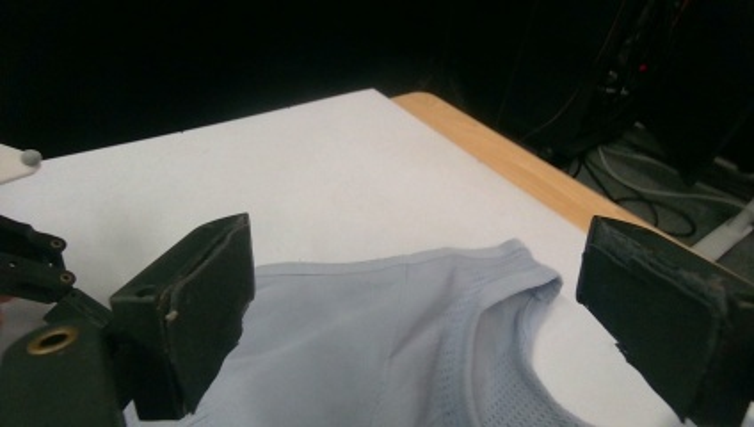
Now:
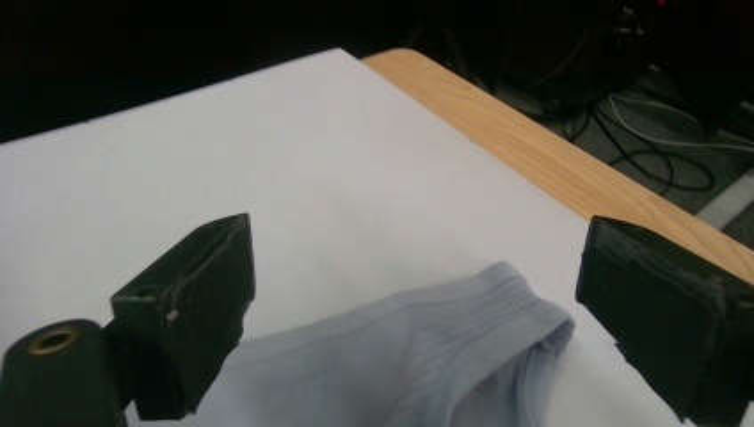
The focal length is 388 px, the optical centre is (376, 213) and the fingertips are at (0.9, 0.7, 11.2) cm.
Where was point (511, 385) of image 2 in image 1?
[513, 319]
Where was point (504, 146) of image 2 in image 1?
[504, 168]
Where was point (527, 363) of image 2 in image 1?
[526, 307]
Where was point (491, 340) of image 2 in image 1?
[499, 282]
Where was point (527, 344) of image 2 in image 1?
[525, 285]
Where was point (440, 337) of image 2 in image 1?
[472, 276]
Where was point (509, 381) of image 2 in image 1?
[512, 317]
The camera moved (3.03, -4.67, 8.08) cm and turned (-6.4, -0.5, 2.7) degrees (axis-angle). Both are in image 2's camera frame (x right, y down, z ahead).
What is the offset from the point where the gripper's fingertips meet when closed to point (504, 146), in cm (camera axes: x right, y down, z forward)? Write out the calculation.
In image 1: (504, 168)
Lens distortion: small
With the camera's turn undone = (504, 168) rotated by (6.4, 0.5, -2.7) degrees = (507, 117)
Shift in y = 117 - 146 = -29 px
Pixels from centre = 117 - 213 = -96 px
Depth = (focal length · move down - pixels from centre · move ahead) / shift = (388 · (-4.67) - (-96) · 8.08) / (-29) = (-1811.96 - (-775.68)) / (-29) = -1036.28 / (-29) = 35.7 cm
Right of the camera = (x - centre x) · depth / focal length = (504 - 376) · 35.7 / 388 = 11.8 cm
Down from the camera = (y - centre y) · depth / focal length = (146 - 213) · 35.7 / 388 = -6.2 cm
Offset = (right, down, depth) - fingertips = (11.8, -6.2, 35.7) - (0.9, 0.7, 11.2) = (10.9, -6.9, 24.5) cm
If I closed now, would that point be between the fingertips? no
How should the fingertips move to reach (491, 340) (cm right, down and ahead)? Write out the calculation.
In image 1: (499, 282)
Lens distortion: small
With the camera's turn undone = (499, 282) rotated by (6.4, 0.5, -2.7) degrees = (503, 232)
Shift in y = 232 - 340 = -108 px
Pixels from centre = 232 - 213 = 19 px
Depth = (focal length · move down - pixels from centre · move ahead) / shift = (388 · (-4.67) - 19 · 8.08) / (-108) = (-1811.96 - 153.52) / (-108) = -1965.48 / (-108) = 18.2 cm
Right of the camera = (x - centre x) · depth / focal length = (491 - 376) · 18.2 / 388 = 5.4 cm
Down from the camera = (y - centre y) · depth / focal length = (340 - 213) · 18.2 / 388 = 6.0 cm
Offset = (right, down, depth) - fingertips = (5.4, 6.0, 18.2) - (0.9, 0.7, 11.2) = (4.5, 5.3, 7.0) cm
If I closed now, would that point be between the fingertips? no
